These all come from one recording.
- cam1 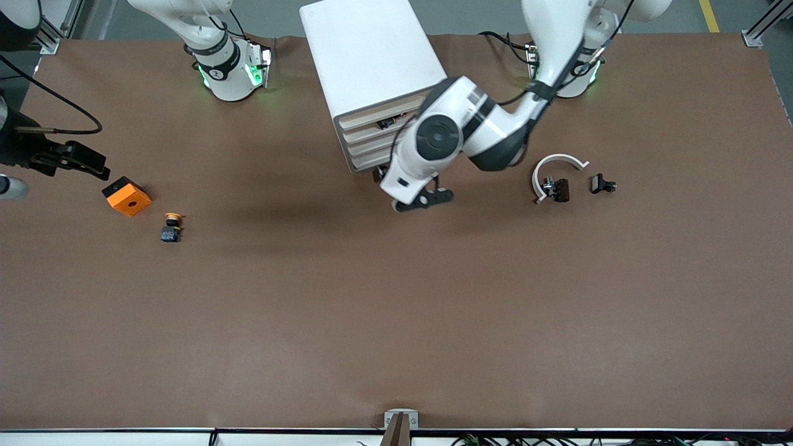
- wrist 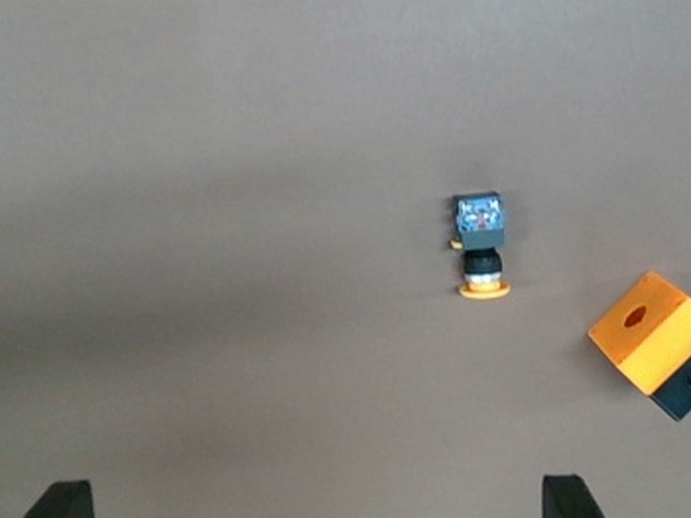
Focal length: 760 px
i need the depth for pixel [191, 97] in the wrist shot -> 22.2 inches.
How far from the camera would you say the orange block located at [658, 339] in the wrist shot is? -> 20.9 inches.
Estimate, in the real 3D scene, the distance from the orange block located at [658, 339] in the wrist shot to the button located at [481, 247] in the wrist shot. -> 5.5 inches.
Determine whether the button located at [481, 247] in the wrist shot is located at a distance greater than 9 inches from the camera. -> Yes.
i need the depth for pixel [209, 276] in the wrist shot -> 23.6 inches.
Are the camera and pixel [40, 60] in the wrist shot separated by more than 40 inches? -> No.
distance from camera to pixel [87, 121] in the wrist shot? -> 22.4 inches.
